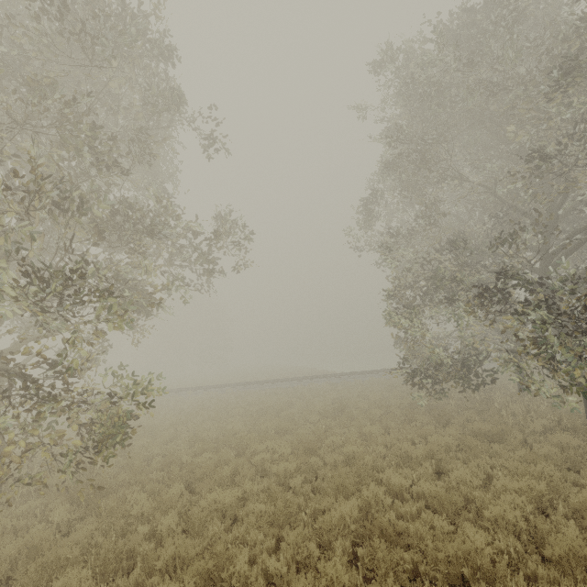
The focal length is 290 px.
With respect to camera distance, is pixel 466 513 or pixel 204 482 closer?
pixel 466 513

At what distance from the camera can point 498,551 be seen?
4.89 metres

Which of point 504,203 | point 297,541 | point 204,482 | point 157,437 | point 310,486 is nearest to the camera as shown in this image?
point 297,541

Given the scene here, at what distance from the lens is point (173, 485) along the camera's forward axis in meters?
7.90

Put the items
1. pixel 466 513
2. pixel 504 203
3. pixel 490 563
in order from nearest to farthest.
1. pixel 490 563
2. pixel 466 513
3. pixel 504 203

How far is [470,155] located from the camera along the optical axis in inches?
523

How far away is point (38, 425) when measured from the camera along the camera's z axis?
239 inches

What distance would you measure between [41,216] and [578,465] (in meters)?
15.0

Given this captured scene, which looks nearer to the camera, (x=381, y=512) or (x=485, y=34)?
(x=381, y=512)

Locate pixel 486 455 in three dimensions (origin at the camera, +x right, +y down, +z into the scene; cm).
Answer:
(538, 451, 818)

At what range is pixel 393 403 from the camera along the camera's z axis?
15953 mm

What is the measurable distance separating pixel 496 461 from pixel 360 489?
4.11m

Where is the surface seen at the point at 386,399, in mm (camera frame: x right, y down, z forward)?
(5501, 6260, 17344)

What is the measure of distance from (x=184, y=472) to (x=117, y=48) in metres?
12.1

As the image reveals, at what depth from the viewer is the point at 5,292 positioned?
17.2ft

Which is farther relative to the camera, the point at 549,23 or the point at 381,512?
the point at 549,23

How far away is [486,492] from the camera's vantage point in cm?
704

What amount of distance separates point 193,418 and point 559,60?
20.1 m

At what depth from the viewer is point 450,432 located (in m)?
9.77

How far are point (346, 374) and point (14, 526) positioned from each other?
2467 centimetres

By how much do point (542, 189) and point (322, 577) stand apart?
13476 mm

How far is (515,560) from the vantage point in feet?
15.5

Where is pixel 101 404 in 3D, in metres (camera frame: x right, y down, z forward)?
(-4.58, 2.63, 7.00)
